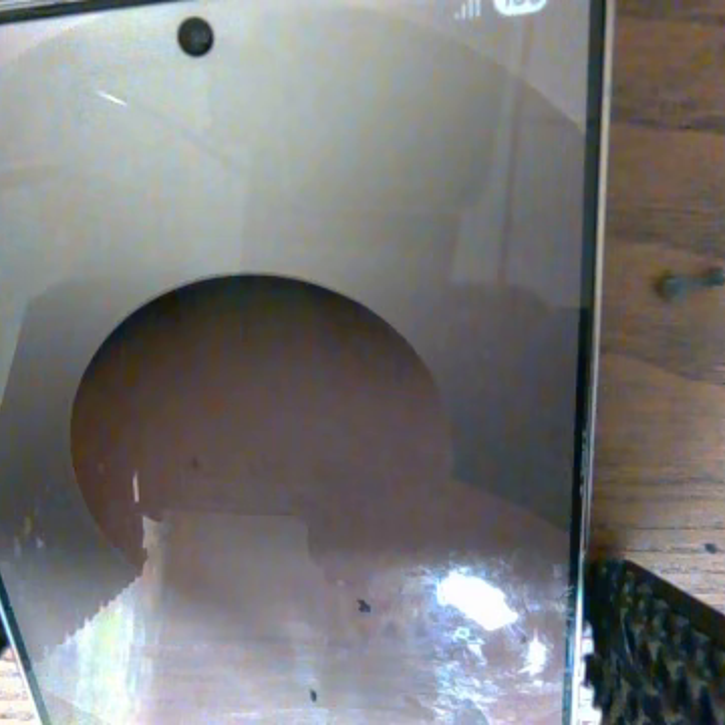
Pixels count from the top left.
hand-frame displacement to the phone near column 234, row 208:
left by 0.8 cm / up by 5.5 cm / forward by 0.7 cm
